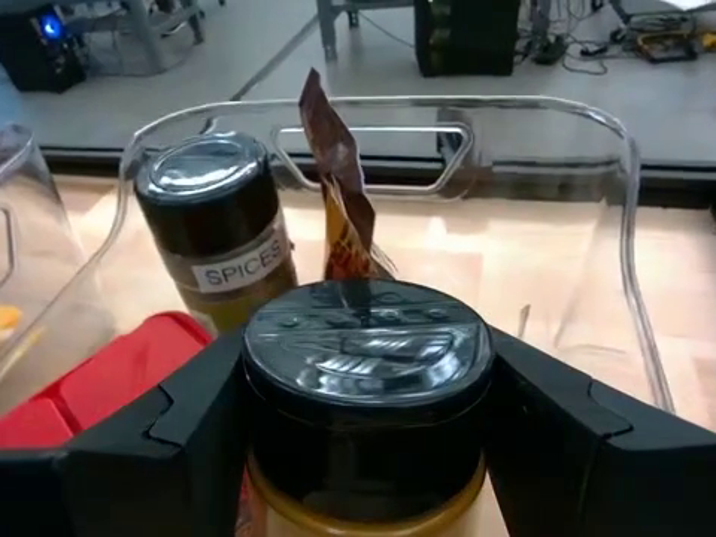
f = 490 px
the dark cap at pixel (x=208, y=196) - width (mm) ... 41
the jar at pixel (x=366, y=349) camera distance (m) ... 0.082
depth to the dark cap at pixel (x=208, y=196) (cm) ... 14.4
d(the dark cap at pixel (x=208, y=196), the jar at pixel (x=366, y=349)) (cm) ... 8.2
